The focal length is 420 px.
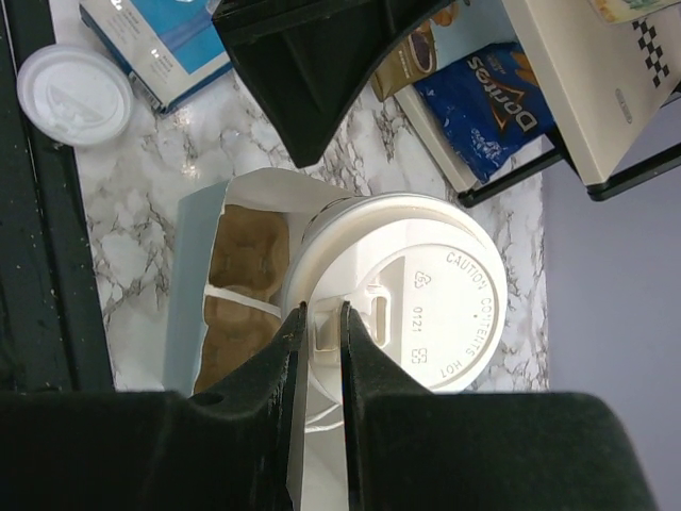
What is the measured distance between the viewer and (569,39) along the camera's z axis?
40.5cm

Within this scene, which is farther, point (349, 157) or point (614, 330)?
point (614, 330)

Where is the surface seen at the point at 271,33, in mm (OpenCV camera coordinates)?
(-26, -81, 150)

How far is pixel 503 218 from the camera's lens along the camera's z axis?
27.80 inches

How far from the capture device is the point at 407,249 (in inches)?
5.69

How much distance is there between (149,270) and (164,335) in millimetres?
74

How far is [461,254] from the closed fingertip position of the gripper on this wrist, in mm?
53

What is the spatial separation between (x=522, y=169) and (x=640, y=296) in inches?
10.76

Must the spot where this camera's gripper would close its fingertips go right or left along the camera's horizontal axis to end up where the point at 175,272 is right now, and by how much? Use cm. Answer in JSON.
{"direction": "left", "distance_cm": 18.0}

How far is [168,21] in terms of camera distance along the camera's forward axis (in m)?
0.418

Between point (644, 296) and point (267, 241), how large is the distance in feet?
1.893

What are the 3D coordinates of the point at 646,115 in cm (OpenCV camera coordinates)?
(35.3, -16.6, 48.1)

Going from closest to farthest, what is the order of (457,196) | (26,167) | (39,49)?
(39,49) < (26,167) < (457,196)

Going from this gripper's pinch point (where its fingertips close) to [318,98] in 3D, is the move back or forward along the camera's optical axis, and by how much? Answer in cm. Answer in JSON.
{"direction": "forward", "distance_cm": 3.3}

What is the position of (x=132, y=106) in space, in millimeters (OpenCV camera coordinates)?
(-216, -154, 423)

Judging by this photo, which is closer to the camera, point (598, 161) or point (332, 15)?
point (332, 15)

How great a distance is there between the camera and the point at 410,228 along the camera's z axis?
5.59 inches

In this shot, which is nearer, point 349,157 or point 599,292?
point 349,157

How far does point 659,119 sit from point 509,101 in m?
0.211

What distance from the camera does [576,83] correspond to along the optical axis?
0.413m

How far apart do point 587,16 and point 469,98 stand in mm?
167

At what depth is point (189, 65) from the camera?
16.90 inches

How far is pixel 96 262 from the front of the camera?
429 mm

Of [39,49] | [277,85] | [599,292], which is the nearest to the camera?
[277,85]

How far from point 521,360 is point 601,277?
0.198 metres

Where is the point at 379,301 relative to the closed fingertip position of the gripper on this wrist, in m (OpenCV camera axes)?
(0.019, -0.004, 0.000)

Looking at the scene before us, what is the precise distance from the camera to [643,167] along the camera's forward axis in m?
0.450
